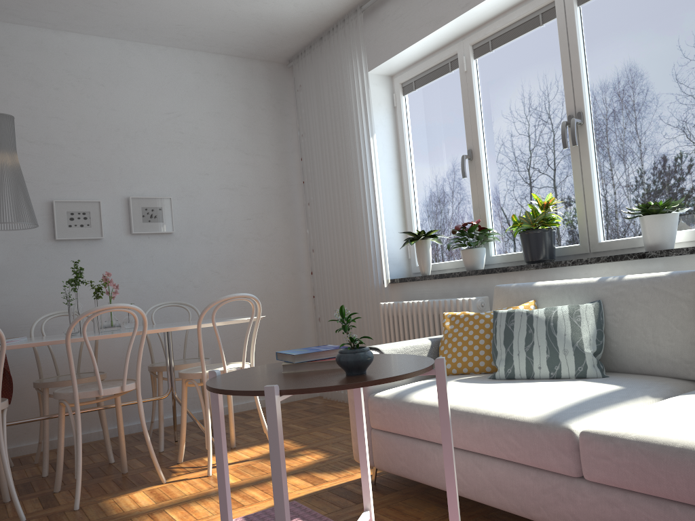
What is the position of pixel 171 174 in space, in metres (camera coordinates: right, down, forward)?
(-1.36, -0.74, 4.64)

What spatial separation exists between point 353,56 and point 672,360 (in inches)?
121

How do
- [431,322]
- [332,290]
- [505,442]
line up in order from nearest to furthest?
1. [505,442]
2. [431,322]
3. [332,290]

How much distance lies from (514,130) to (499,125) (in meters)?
0.13

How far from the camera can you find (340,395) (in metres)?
4.80

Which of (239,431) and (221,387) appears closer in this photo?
(221,387)

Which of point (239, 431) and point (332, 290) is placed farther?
point (332, 290)

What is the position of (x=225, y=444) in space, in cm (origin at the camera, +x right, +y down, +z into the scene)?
(-35, 50, 173)

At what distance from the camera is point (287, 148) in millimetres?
5215

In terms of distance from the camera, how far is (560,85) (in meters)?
3.32

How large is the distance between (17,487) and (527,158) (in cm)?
336

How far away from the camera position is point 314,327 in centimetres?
522

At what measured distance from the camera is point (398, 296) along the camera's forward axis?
4.22 m

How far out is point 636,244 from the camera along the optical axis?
9.73 feet

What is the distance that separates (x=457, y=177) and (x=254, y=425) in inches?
87.0

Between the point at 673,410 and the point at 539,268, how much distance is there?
1.49 m

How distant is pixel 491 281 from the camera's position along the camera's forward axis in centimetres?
349

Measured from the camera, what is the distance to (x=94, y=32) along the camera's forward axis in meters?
4.35

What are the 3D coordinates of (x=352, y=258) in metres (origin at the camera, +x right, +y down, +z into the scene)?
(0.04, -0.10, 4.51)

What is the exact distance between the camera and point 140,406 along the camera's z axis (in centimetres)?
304

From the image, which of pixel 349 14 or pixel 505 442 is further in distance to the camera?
pixel 349 14

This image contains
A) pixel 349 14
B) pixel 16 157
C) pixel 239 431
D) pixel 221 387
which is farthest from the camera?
pixel 349 14

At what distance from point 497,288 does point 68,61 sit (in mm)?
3410
